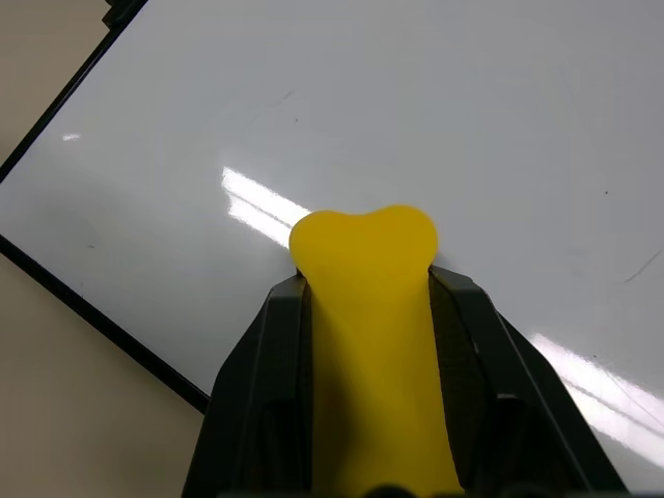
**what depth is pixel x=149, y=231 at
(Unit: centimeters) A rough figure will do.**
12 cm

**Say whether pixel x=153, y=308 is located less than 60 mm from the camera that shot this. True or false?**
False

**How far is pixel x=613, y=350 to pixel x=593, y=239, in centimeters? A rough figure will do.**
3 cm

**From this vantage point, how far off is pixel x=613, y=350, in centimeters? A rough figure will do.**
10 cm

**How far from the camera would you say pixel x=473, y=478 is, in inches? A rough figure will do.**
3 in

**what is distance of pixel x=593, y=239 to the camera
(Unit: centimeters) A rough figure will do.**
11 cm

